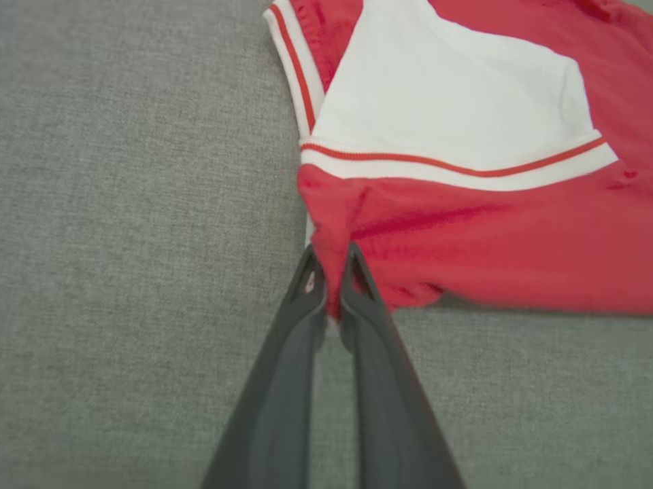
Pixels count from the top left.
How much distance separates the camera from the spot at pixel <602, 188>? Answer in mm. The depth is 166 millimetres.
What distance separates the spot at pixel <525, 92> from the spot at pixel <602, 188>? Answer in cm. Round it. approx 6 centimetres
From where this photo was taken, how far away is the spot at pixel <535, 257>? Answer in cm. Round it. The depth is 15 centimetres.
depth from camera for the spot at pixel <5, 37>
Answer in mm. Depth: 128 millimetres.
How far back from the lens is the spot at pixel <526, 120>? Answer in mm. Close to 165 millimetres.
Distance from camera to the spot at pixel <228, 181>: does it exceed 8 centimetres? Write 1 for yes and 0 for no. 1
